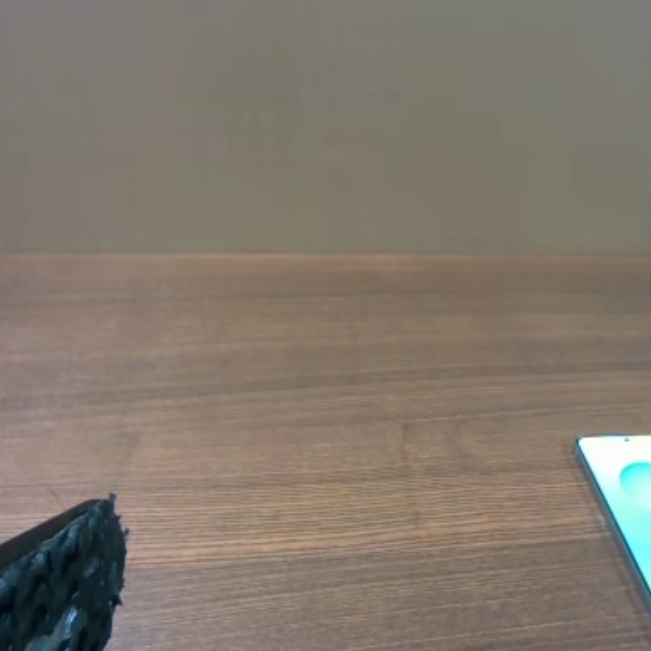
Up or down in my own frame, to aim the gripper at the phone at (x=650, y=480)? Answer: Down
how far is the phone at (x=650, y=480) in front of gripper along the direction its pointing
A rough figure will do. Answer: 20 centimeters
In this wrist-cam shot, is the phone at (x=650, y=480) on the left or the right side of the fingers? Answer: Right
